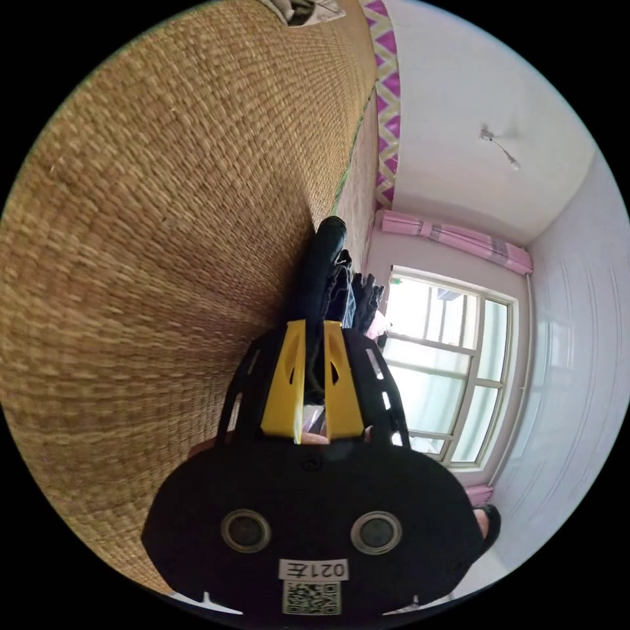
depth reading for the coarse woven straw mat at pixel (164, 230) - 0.058 meters
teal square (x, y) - not in the image
